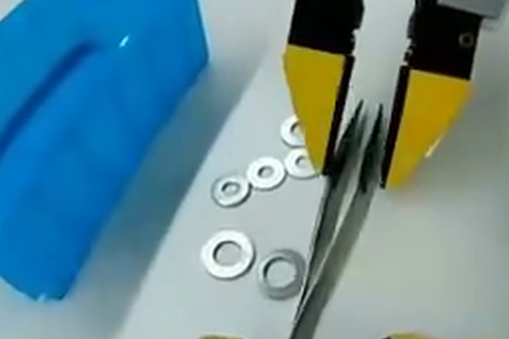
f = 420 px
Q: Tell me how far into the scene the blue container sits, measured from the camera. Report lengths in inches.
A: 7.0
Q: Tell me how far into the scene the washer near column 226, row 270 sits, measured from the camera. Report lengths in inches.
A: 5.6
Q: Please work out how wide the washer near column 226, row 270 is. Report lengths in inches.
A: 0.7
